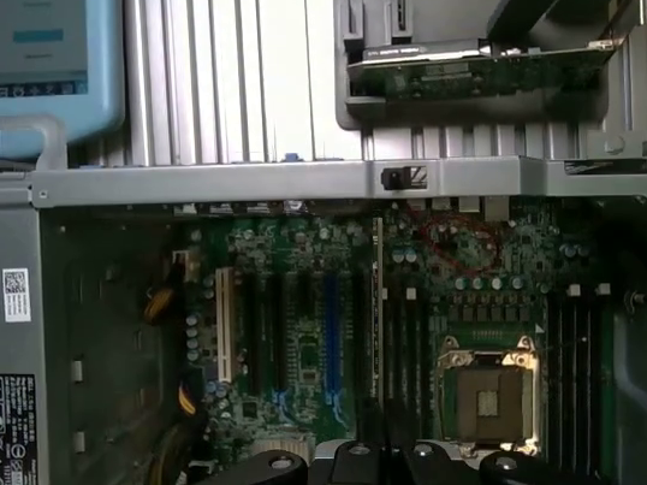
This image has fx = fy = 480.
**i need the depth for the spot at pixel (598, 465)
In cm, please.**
33.7 centimeters.

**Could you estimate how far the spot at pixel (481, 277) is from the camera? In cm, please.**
34.5 centimeters.

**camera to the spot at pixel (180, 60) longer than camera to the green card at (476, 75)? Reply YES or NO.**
YES.

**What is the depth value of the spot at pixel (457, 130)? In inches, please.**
14.2 inches.

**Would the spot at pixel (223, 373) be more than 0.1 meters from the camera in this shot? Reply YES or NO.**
YES.

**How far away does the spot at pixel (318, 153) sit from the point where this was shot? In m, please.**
0.372 meters.

